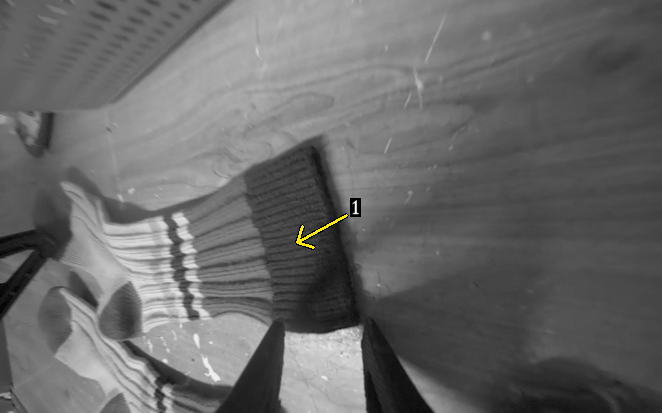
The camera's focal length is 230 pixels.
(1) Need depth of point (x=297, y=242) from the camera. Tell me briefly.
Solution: Depth: 4.2 inches.
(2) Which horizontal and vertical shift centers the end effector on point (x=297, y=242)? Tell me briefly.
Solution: Correction is 0.5 inches to the left and 1.0 inches up.
